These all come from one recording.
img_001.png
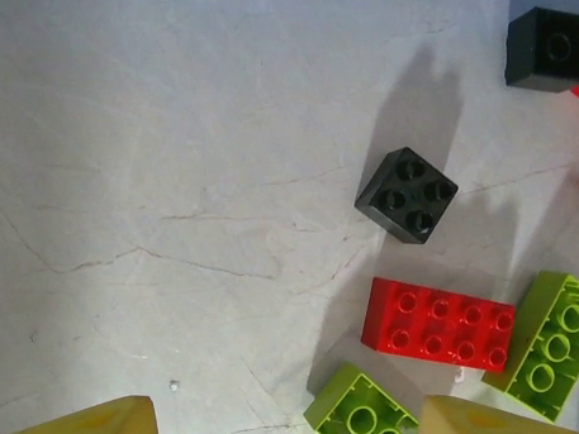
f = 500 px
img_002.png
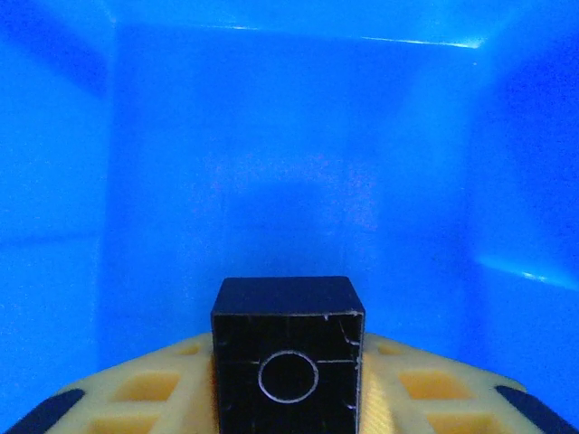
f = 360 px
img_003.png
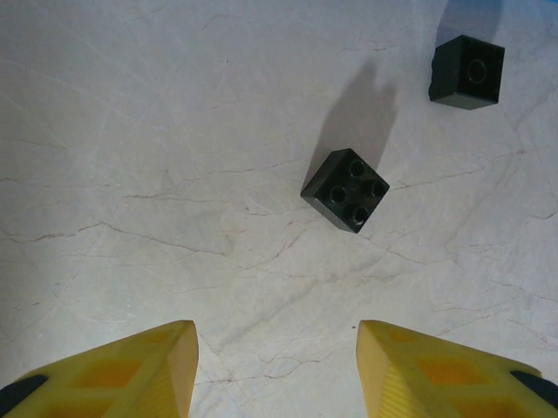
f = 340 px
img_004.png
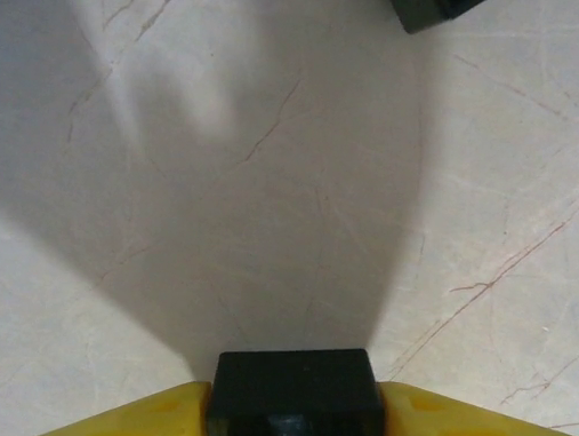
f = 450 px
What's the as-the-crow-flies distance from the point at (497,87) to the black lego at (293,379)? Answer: Estimated: 6.5 cm.
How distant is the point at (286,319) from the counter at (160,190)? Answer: My estimate is 3.6 cm.
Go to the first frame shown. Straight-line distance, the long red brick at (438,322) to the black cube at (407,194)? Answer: approx 5.8 cm
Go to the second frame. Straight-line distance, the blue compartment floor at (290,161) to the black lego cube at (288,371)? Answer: Straight line: 7.0 cm.
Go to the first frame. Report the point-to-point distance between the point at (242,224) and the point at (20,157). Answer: Approximately 9.5 cm.
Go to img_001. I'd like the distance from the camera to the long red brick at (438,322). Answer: Depth: 21.9 cm.
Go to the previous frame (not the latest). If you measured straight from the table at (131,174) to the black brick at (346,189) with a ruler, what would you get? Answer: The distance is about 10.3 cm.
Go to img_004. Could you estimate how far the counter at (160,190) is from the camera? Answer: Around 8.5 cm.
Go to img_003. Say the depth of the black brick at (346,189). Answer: Close to 17.1 cm.
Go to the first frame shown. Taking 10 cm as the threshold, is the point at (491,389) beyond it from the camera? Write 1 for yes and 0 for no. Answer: 1
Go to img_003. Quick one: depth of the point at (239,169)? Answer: That's 17.4 cm.
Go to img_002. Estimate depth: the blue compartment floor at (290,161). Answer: Roughly 12.3 cm from the viewpoint.
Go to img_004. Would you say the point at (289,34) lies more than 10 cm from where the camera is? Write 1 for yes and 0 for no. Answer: 0
